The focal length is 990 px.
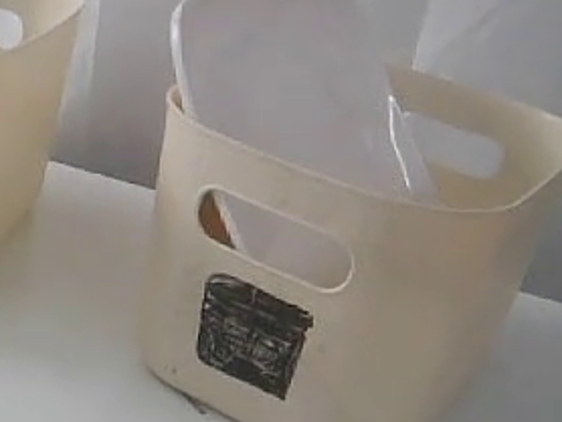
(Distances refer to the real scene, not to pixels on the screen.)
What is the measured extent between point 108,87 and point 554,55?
33.0cm

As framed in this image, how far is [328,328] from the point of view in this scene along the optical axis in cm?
43.7

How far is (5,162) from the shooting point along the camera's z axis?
0.54m

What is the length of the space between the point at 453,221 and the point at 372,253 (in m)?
0.03

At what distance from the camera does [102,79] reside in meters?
0.79

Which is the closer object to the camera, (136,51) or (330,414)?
(330,414)

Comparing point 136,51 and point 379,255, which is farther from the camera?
point 136,51

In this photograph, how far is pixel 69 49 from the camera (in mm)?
608

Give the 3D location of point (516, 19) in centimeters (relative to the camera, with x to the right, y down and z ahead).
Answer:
(16.1, -13.3, 73.8)

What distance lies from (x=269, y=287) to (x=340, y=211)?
0.05m

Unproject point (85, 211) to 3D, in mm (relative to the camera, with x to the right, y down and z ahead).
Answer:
(-136, -1, 688)

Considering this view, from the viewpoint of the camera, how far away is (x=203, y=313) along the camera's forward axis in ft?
1.55

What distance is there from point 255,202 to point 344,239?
4.3 cm

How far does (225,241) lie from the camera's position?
1.518ft

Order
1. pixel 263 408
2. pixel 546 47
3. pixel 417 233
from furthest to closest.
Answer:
1. pixel 546 47
2. pixel 263 408
3. pixel 417 233

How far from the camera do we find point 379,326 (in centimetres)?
43.3

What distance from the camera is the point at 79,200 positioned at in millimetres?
699

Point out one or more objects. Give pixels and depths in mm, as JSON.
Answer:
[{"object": "square bin", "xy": [415, 322], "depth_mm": 436}]
